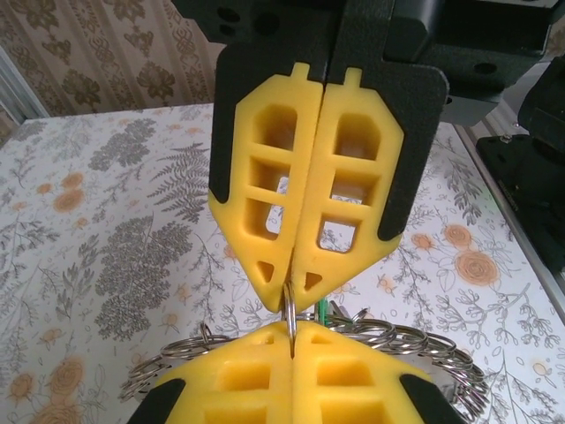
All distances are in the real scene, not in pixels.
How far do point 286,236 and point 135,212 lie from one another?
391mm

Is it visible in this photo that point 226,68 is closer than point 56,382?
Yes

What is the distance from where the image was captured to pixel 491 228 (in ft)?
1.198

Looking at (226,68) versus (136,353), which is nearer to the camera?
(226,68)

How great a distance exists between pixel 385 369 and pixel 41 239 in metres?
0.470

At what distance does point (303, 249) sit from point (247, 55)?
4.9 centimetres

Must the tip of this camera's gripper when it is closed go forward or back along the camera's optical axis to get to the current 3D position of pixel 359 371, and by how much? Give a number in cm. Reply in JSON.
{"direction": "back", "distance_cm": 2.3}

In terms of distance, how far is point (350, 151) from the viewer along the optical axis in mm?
94

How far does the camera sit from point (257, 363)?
0.233 ft

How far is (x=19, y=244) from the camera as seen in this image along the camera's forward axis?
0.412m

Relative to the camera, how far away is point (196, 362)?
2.75 inches

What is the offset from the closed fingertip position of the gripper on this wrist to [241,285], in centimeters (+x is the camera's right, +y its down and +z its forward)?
(-4.6, 4.0, 25.4)

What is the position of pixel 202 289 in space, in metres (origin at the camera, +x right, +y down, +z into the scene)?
(-0.084, 0.078, 0.349)

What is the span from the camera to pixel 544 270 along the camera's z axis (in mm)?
328

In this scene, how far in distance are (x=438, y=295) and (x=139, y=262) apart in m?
0.312

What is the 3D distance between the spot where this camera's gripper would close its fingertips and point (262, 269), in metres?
0.020

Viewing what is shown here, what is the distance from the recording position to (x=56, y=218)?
43.7 cm

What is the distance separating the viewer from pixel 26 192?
47.7 cm

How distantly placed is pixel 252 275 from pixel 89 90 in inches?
26.95

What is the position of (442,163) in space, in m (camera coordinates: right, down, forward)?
(0.201, -0.062, 0.437)

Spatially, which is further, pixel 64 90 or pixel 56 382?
pixel 64 90

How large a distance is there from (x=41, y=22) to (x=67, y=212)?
33.3 centimetres

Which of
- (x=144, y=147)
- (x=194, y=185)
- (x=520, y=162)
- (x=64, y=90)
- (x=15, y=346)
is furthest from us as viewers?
(x=64, y=90)

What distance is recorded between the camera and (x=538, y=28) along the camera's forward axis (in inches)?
3.46

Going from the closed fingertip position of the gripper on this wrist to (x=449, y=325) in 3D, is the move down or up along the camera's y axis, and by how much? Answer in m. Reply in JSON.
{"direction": "down", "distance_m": 0.065}

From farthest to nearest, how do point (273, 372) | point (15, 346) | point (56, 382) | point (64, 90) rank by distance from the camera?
1. point (64, 90)
2. point (15, 346)
3. point (56, 382)
4. point (273, 372)

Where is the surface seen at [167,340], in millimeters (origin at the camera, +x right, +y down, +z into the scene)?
(-110, 118, 317)
